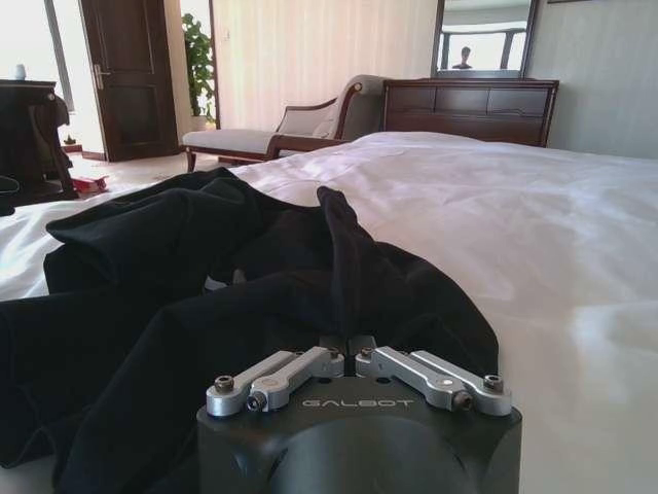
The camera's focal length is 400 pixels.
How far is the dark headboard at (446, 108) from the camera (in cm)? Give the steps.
Physical size ≈ 112.5 cm
Opposite edges: (384, 105), (551, 113)
Size in the image = √((551 - 384)² + (113 - 105)²) = 167 px
Distance from the camera = focal length · physical size / size in the image = 400 · 112.5 / 167 = 269.5 cm
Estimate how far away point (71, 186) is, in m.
3.085
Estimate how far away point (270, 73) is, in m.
3.995
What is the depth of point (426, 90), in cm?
287.1
